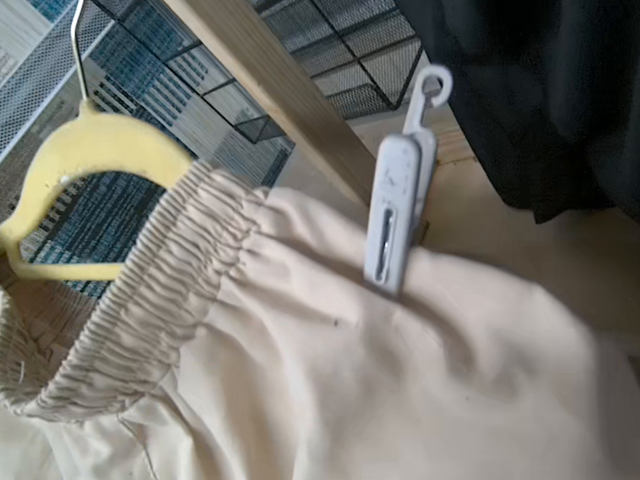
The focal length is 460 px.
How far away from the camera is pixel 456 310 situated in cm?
15.7

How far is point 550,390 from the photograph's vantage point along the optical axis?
13.7 centimetres

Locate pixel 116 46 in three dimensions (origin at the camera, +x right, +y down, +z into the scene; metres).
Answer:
(-0.326, -0.286, 0.767)

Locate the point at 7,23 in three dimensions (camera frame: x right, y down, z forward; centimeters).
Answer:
(-44.2, -28.2, 68.1)

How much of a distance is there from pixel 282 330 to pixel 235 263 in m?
0.03

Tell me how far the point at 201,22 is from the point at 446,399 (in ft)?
1.01

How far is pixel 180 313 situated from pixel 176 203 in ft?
0.14

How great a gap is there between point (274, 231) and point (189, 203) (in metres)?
0.04

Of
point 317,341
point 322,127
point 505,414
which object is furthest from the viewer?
point 322,127

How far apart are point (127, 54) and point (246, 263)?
0.72 meters

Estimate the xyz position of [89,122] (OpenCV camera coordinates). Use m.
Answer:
(-0.102, -0.048, 0.210)

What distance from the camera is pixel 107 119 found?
0.678 feet

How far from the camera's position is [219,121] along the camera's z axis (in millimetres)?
881

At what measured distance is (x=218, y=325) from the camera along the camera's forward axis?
0.612 feet

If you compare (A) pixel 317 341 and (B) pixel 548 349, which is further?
(A) pixel 317 341

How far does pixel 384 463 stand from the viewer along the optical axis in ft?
0.49

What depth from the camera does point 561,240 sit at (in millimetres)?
395

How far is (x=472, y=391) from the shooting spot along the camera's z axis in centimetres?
14.5

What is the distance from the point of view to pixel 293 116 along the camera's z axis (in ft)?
1.31

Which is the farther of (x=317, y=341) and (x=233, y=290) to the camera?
(x=233, y=290)

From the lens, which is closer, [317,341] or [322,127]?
[317,341]

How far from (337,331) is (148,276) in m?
0.08

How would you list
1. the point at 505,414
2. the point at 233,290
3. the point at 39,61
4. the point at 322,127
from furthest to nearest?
the point at 39,61, the point at 322,127, the point at 233,290, the point at 505,414
